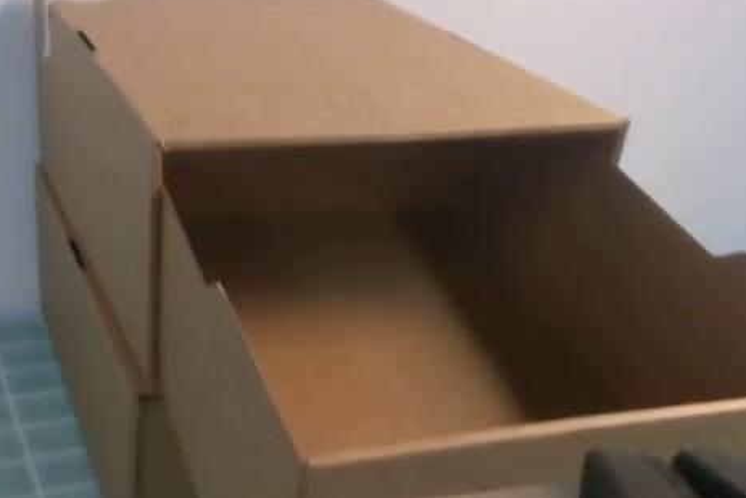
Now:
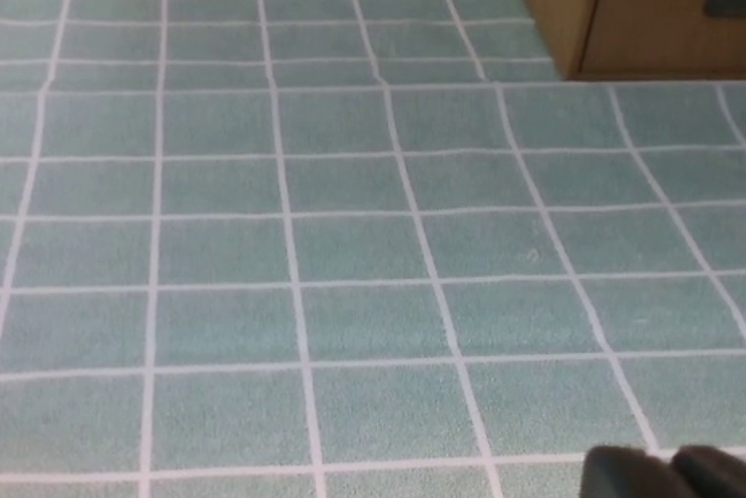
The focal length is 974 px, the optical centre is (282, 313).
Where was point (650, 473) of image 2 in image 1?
on the gripper
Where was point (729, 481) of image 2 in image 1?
on the gripper
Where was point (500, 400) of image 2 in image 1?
out of view
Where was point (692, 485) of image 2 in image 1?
on the gripper
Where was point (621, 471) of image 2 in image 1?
on the gripper
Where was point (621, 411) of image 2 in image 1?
out of view
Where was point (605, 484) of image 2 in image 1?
on the gripper
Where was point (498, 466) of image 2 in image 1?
out of view
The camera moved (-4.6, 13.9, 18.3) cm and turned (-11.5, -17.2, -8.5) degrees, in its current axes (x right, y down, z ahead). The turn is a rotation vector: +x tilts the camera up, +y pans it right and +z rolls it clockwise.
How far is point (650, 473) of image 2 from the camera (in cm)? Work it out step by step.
Same point in image 1: it moves with the camera, so can't triangulate
Depth by eye ≈ 10.7 cm
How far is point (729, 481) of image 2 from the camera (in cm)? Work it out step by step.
Same point in image 1: it moves with the camera, so can't triangulate
Depth by eye ≈ 10.5 cm
